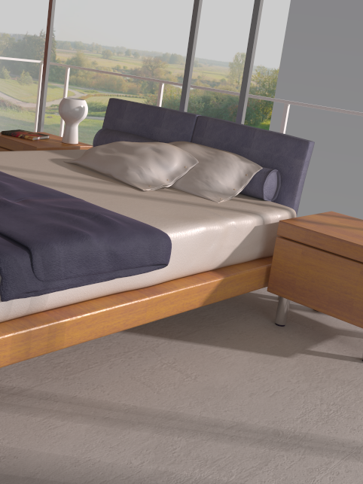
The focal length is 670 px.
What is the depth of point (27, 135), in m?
5.170
